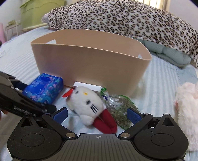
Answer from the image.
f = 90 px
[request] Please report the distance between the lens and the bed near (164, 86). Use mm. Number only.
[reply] 275
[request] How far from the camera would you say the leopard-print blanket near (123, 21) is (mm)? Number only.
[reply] 454
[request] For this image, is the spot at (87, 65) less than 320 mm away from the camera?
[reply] Yep
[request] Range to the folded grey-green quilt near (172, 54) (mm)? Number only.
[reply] 440
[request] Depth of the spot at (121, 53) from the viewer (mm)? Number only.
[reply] 140
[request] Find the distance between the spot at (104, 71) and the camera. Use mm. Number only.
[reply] 171
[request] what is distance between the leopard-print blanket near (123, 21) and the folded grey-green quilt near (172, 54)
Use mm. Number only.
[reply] 383
